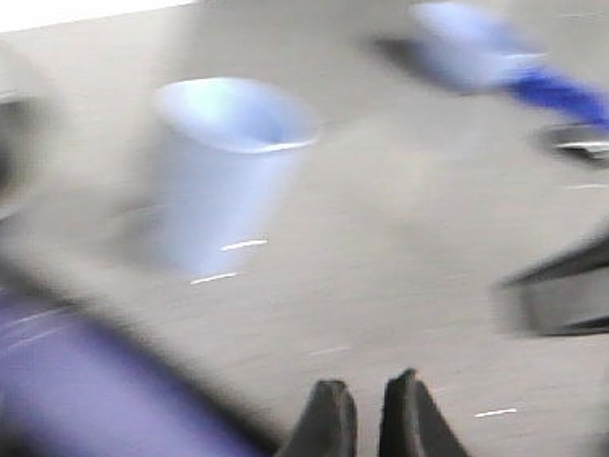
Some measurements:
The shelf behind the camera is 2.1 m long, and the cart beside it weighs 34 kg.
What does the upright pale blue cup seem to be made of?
Probably plastic or paper
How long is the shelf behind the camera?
2.1 m
How far ahead along the tool axis is the pale blue cup near x=218, y=165 from the TCP?
roughly 34.8 centimeters
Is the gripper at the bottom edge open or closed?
Nearly closed, with a small gap
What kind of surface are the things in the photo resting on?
They are on a flat, plain greyish-beige surface.
